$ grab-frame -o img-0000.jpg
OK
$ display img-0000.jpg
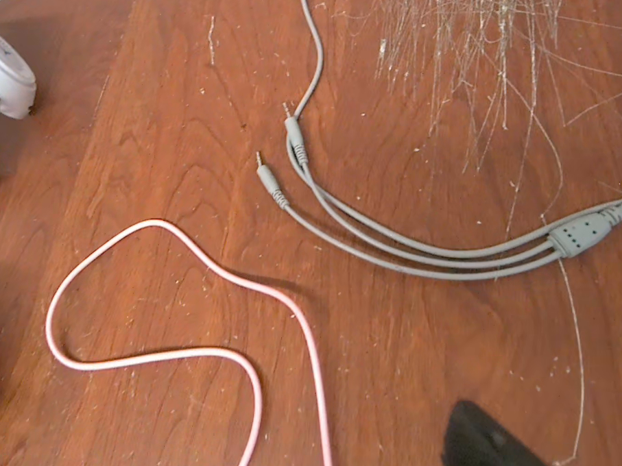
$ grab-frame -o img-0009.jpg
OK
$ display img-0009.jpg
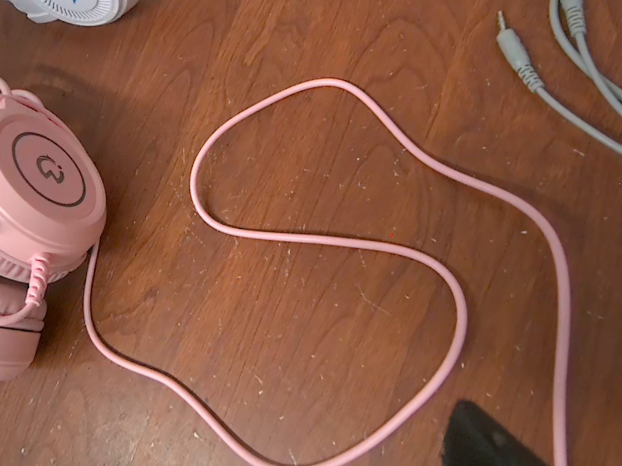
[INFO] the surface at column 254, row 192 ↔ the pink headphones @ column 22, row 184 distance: 131 mm.
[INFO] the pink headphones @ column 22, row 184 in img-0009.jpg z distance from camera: 220 mm.
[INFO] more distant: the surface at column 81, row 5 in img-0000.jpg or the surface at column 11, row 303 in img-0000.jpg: The surface at column 81, row 5 in img-0000.jpg.
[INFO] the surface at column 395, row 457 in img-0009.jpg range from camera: 235 mm.
